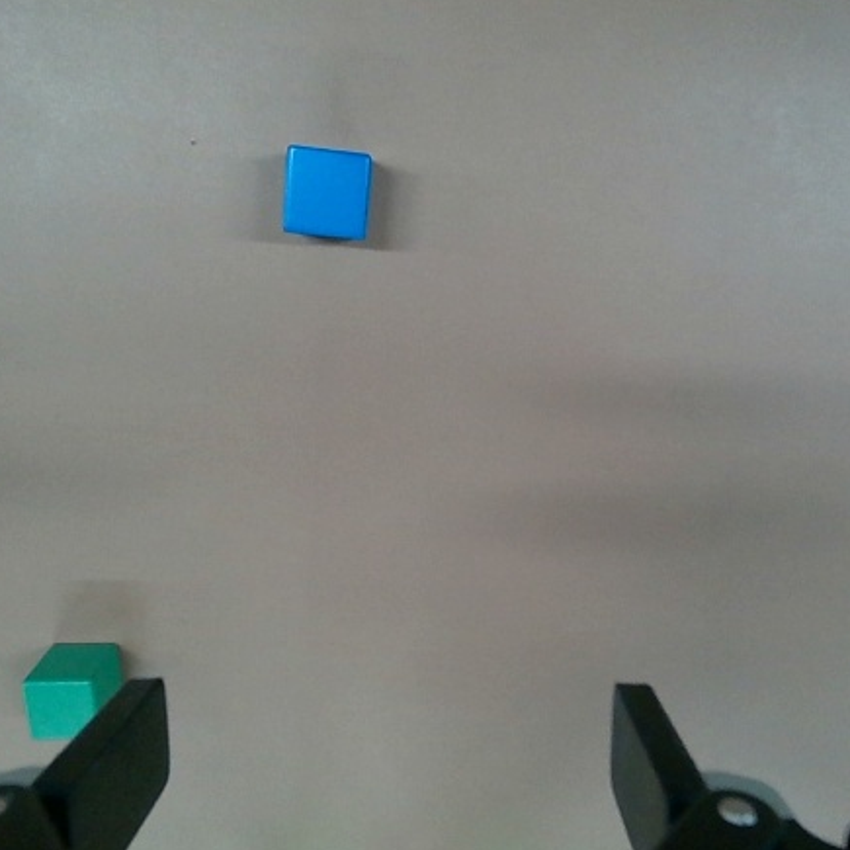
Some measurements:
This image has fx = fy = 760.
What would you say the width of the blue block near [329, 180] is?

Approximately 4.8 cm.

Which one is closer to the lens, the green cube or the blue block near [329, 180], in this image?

The blue block.

